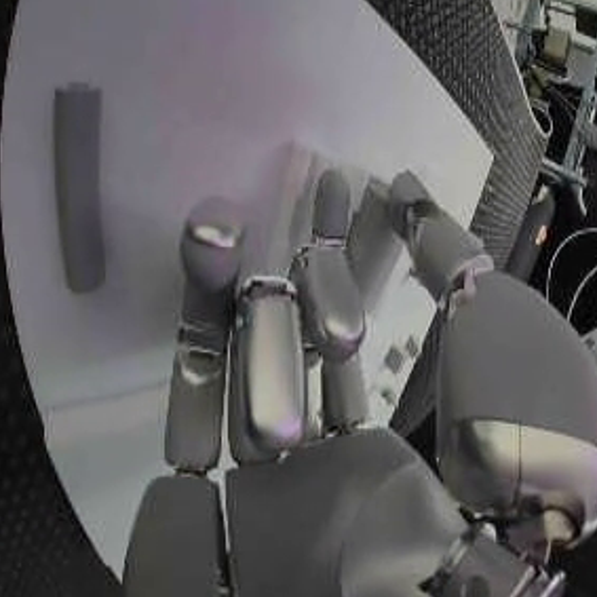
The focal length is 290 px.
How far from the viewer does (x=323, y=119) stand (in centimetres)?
12.4

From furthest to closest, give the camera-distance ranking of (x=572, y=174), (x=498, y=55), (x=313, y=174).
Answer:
(x=572, y=174)
(x=498, y=55)
(x=313, y=174)

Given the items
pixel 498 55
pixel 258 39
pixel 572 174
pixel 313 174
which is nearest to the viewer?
pixel 258 39

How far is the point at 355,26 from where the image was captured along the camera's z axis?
108 mm

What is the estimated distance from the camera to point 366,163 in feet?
0.499

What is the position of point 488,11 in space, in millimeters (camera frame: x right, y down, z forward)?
(150, -198, 151)

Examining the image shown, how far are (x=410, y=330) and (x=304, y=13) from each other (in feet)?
0.897

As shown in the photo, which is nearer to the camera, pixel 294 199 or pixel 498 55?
pixel 294 199

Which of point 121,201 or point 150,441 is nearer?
point 121,201

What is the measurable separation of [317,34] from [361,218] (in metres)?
0.076

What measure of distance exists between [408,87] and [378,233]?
0.080 meters

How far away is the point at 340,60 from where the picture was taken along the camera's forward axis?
113 mm

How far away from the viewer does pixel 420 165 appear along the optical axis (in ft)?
0.604

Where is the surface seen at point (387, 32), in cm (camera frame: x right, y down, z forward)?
(4.1, -11.3, 11.8)

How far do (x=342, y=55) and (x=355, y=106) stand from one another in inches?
0.92

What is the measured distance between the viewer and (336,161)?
0.139m

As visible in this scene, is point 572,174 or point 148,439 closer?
point 148,439

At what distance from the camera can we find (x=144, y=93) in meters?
0.081

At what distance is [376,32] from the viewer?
115 mm

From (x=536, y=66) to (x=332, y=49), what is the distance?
1.370 meters

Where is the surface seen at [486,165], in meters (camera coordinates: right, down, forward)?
(0.212, -0.123, 0.259)

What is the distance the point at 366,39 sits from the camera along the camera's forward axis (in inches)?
4.48

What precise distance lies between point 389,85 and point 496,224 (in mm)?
365
